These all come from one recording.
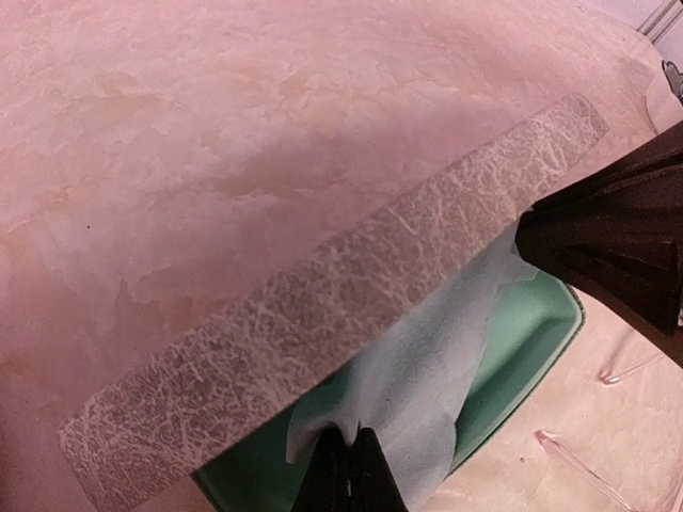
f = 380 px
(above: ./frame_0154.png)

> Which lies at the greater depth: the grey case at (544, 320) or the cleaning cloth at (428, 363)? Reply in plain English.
The grey case lies farther out.
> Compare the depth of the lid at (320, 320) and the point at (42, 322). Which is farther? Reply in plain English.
The more distant is the point at (42, 322).
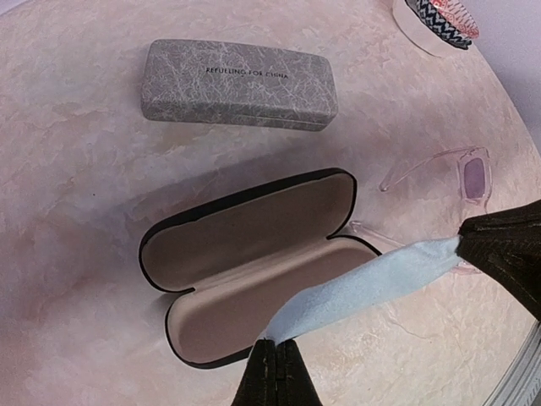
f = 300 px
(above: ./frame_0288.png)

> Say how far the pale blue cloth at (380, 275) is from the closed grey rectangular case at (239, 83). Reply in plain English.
My estimate is 176 millimetres.
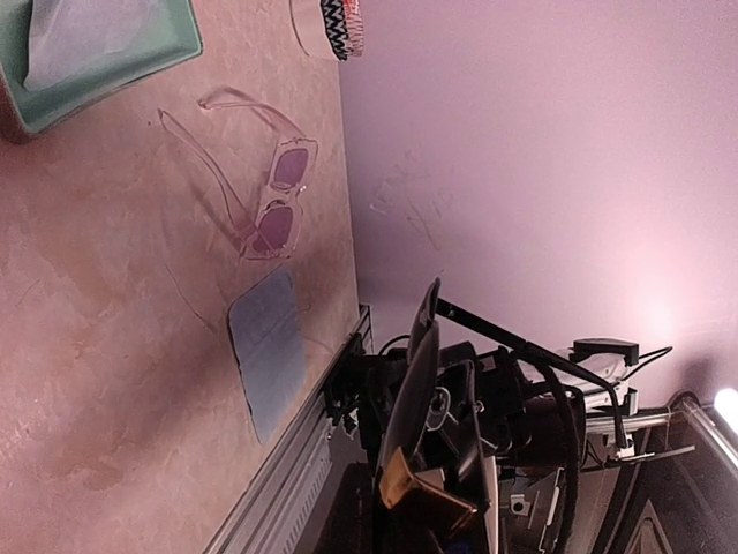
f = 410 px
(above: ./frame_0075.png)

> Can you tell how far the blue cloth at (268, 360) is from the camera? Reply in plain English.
368 millimetres.
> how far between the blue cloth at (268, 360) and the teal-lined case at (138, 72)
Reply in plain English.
Approximately 269 millimetres.
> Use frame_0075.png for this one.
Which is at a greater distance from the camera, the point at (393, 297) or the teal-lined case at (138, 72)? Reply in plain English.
The point at (393, 297) sits farther back.
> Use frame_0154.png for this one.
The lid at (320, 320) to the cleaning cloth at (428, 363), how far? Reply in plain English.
My estimate is 71 millimetres.
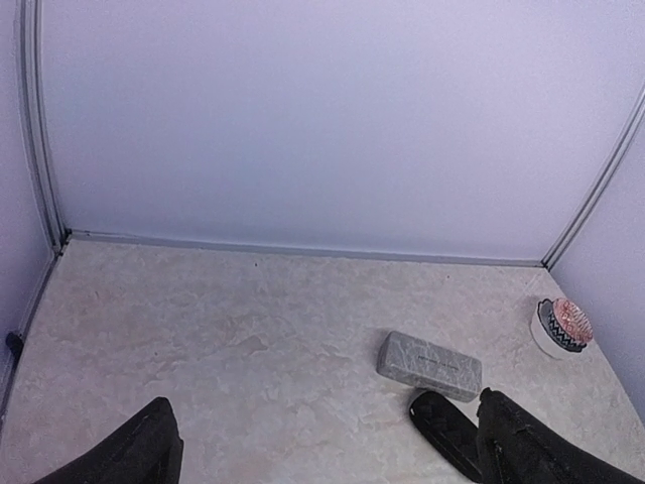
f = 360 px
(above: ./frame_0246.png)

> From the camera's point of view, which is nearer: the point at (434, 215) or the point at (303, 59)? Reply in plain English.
Going with the point at (303, 59).
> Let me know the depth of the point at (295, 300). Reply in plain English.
Maybe 562 millimetres.
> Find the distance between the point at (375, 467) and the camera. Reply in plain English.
Estimated at 375 millimetres.
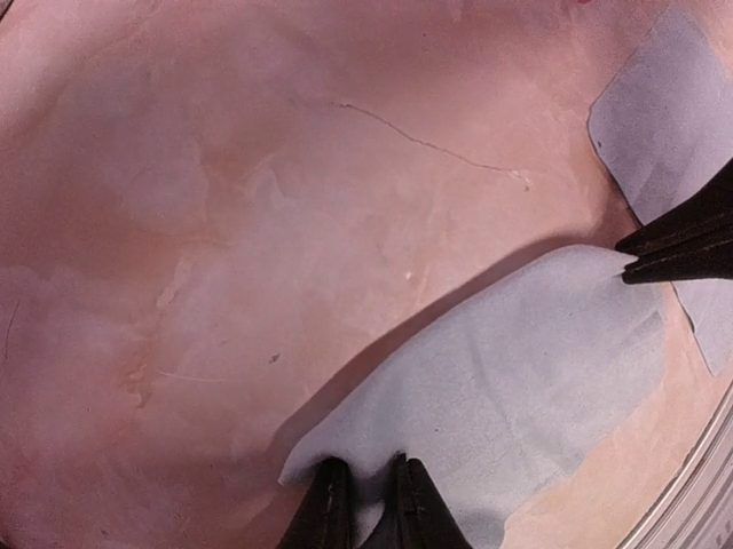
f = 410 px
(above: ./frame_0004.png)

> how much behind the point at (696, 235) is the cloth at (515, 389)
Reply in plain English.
25 millimetres, approximately.
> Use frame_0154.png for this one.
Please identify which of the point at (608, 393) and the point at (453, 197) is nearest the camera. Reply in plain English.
The point at (453, 197), it seems.
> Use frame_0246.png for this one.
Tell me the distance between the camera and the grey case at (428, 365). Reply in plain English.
It's about 476 millimetres away.
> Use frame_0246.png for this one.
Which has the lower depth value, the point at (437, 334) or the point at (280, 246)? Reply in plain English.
The point at (437, 334), it seems.
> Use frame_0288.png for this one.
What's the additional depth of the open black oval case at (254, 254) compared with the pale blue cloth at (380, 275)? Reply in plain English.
About 101 millimetres further away.
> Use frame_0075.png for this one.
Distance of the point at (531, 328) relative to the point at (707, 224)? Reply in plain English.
That's roughly 450 millimetres.
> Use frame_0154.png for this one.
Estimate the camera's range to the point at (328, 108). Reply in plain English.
About 176 millimetres from the camera.
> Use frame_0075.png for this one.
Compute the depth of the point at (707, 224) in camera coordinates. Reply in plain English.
I'd estimate 633 millimetres.
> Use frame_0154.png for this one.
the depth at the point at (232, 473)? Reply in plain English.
It's roughly 109 millimetres from the lens.
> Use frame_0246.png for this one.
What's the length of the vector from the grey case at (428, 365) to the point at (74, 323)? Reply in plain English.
515 millimetres
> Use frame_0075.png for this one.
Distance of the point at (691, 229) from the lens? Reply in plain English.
I'd say 644 millimetres.
